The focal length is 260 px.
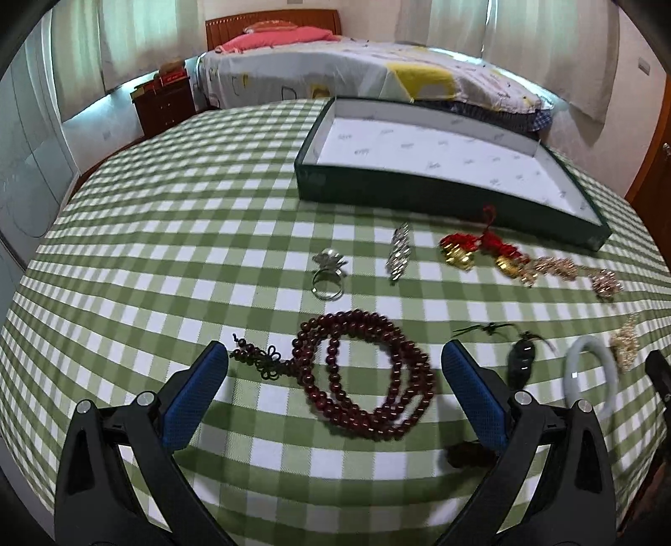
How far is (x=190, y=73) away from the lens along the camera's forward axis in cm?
138.4

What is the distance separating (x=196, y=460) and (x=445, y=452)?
127mm

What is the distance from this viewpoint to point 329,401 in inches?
4.49

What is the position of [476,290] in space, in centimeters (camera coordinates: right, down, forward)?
(9.5, 1.3, 15.6)

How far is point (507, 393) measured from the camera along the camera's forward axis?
0.224ft

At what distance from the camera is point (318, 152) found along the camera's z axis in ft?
0.80

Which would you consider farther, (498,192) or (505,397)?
(498,192)

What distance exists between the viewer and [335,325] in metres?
0.14

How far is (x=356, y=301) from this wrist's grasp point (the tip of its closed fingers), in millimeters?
30

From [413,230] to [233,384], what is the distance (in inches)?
6.31

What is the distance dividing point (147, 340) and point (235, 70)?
133.4cm

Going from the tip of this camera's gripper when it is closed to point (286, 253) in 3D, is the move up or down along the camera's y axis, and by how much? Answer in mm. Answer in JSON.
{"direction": "up", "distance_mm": 47}

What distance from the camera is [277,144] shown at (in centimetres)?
27.8

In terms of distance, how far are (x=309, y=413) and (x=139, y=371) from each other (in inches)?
4.34

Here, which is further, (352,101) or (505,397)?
(352,101)

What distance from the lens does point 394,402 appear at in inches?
4.54

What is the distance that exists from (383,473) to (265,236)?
16.8 cm

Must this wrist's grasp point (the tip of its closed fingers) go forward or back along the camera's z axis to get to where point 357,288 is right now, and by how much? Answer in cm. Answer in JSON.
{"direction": "forward", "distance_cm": 2.7}

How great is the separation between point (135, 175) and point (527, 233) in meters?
0.48

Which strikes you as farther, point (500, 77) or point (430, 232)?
point (500, 77)

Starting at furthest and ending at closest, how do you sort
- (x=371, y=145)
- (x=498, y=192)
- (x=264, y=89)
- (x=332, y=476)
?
(x=264, y=89), (x=371, y=145), (x=498, y=192), (x=332, y=476)

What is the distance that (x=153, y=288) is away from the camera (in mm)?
154

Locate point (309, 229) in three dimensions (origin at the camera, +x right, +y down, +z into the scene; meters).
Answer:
(-0.019, -0.031, 0.188)

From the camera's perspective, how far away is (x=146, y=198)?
22.4 centimetres

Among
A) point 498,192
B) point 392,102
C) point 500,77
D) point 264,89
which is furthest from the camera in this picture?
point 500,77

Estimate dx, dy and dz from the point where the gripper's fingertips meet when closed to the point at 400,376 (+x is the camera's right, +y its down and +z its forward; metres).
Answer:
(0.034, 0.020, -0.007)

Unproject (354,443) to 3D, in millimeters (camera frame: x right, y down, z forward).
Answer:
(9, 82, 103)
